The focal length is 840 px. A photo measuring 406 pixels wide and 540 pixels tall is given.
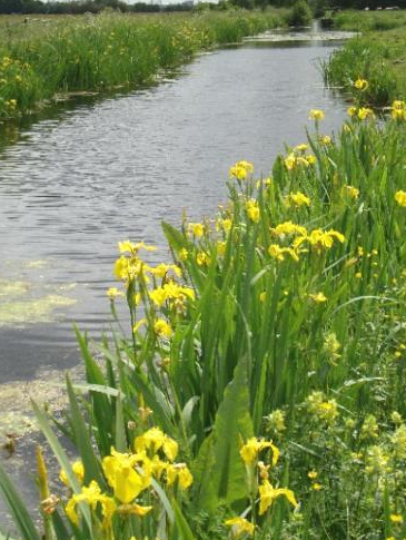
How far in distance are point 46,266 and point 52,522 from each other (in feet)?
12.1

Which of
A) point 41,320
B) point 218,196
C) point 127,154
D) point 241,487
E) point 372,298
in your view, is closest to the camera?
point 241,487

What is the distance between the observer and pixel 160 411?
7.60 ft

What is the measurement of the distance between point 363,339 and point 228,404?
3.92 feet

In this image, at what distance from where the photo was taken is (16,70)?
1256 cm

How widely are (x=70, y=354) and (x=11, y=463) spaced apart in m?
1.06

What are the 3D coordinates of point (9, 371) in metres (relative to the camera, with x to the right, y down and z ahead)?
(-0.89, 0.47, 3.90)

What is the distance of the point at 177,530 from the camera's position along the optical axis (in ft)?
5.03

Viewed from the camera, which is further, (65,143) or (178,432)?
(65,143)

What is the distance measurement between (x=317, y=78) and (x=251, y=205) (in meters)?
14.6

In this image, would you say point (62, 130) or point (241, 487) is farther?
point (62, 130)

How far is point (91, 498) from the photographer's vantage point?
1344 millimetres

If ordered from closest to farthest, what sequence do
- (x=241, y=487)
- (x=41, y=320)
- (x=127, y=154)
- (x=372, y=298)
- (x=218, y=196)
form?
1. (x=241, y=487)
2. (x=372, y=298)
3. (x=41, y=320)
4. (x=218, y=196)
5. (x=127, y=154)

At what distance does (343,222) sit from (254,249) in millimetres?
1232

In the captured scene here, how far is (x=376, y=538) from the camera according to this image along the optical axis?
1.85 m

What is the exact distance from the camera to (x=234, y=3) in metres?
55.8

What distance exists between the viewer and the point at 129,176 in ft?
27.2

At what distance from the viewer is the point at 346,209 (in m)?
3.99

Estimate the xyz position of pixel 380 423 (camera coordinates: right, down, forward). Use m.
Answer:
(0.54, 0.47, 2.57)

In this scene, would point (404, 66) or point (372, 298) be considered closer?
point (372, 298)

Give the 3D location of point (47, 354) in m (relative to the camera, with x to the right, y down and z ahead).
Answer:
(-0.75, 0.41, 4.10)

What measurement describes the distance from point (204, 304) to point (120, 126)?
29.4 ft

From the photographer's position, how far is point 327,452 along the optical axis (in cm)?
218
